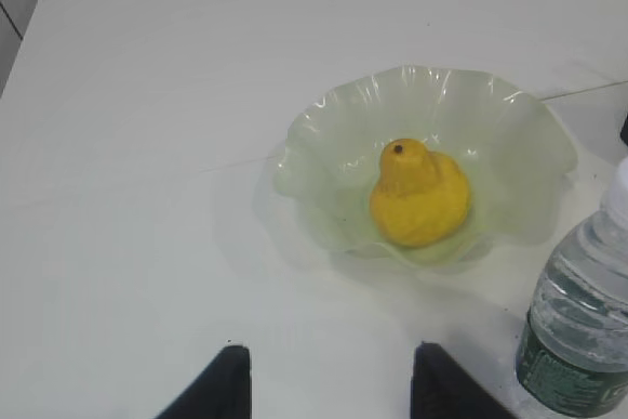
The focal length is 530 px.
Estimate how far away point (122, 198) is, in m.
0.494
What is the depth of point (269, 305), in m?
0.398
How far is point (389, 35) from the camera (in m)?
0.613
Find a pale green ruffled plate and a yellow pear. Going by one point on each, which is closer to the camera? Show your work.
Pale green ruffled plate: pixel (331, 120), depth ≈ 45.8 cm
Yellow pear: pixel (417, 195), depth ≈ 37.0 cm
Depths: 37.0 < 45.8
Closer to the camera: yellow pear
